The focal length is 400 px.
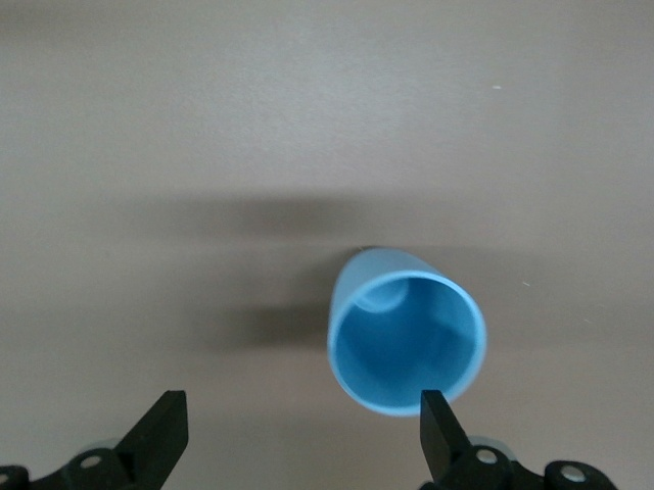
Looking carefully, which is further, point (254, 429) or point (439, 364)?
point (254, 429)

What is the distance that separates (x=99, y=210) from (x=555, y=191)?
1.016 feet

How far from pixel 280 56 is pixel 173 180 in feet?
0.349

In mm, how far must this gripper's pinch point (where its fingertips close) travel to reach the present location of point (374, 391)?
60

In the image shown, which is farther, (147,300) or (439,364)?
(147,300)

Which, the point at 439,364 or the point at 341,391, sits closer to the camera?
the point at 439,364

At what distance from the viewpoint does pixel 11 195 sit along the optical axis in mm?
262

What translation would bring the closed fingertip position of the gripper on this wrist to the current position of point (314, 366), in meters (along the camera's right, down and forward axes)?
(-0.001, 0.025, 0.128)

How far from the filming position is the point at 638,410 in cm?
30.4

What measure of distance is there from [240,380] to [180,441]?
6.01 inches

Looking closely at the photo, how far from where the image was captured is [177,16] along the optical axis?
242mm

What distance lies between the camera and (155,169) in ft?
0.859

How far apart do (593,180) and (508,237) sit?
0.067 metres

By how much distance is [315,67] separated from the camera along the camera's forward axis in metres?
0.250

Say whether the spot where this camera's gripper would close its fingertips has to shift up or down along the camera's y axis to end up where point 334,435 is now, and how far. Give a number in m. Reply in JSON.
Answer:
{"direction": "down", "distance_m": 0.082}

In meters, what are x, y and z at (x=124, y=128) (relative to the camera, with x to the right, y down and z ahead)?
(-0.134, -0.079, 0.256)

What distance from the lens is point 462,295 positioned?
19.7cm

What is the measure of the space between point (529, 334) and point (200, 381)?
0.245m

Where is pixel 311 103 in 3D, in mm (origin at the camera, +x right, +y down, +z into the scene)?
(-12, -94, 255)

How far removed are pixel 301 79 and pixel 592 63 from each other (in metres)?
0.186

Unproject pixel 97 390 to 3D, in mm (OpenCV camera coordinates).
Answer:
(-174, 106, 294)

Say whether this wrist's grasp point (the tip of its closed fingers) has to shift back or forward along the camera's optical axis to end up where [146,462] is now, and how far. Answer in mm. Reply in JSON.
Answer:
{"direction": "back", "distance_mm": 46}

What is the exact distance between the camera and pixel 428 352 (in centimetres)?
23.1

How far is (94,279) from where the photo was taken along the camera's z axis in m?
0.275

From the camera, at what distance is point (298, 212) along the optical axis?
270 millimetres
